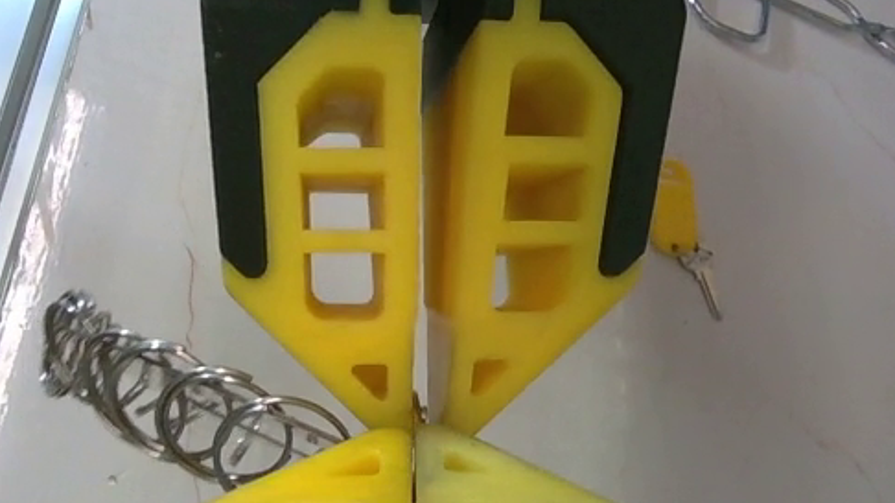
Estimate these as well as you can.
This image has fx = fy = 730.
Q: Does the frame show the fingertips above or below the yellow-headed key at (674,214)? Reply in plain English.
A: In the frame, the fingertips are below the yellow-headed key at (674,214).
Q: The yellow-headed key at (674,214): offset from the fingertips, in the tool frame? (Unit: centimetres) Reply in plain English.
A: In the gripper's own frame, the offset from the fingertips to the yellow-headed key at (674,214) is 12.1 centimetres to the right, 8.1 centimetres down and 22.7 centimetres forward.
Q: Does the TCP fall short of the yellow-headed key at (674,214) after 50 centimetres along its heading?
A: No
